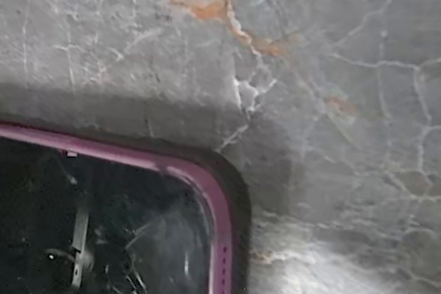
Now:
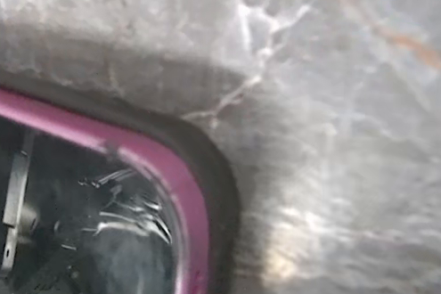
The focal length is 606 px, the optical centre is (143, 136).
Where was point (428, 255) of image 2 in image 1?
[358, 236]
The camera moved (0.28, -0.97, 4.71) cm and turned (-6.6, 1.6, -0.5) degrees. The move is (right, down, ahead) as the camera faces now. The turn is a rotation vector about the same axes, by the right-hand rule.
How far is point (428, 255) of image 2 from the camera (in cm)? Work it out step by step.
Same point in image 1: (358, 236)
Lens distortion: small, but non-square pixels can throw off triangulation
Estimated depth ≈ 8.0 cm
